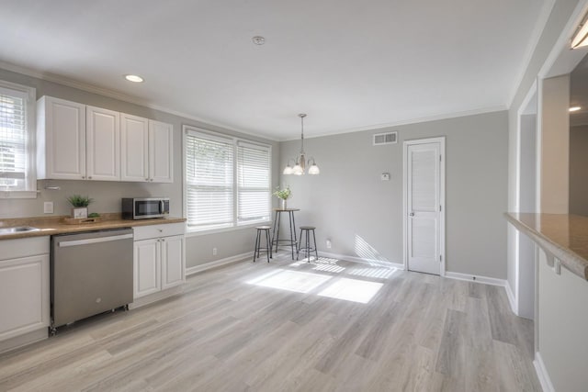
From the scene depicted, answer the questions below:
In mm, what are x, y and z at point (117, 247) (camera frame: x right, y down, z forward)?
(-1921, 559, 2959)

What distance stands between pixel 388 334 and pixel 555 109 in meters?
2.24

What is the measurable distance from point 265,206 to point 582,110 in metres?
5.43

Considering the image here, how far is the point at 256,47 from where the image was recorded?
92.4 inches

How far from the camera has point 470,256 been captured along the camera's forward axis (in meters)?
4.13

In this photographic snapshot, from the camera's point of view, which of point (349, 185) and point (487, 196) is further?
point (349, 185)

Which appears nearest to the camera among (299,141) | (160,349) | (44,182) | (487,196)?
(160,349)

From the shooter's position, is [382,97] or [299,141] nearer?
[382,97]

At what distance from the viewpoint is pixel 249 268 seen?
15.5 feet

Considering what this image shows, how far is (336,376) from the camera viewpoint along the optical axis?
2.00 metres

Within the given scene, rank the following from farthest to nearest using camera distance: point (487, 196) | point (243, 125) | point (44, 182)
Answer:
1. point (243, 125)
2. point (487, 196)
3. point (44, 182)

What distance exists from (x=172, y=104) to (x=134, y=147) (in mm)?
863

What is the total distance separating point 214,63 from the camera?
104 inches

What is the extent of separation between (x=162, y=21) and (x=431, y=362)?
3.34 metres

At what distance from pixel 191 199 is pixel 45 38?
264 cm

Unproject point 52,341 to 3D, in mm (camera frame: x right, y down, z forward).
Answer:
(-2178, 1319, 2461)

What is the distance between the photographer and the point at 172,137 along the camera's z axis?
3947mm

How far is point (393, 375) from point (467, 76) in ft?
9.82

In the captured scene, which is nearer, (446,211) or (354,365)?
(354,365)

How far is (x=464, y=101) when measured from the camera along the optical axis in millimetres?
3721

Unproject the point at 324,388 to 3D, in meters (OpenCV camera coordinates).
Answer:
(0.21, 1.33, 1.88)

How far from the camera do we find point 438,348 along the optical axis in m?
2.37

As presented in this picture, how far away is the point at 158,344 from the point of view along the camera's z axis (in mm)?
2404
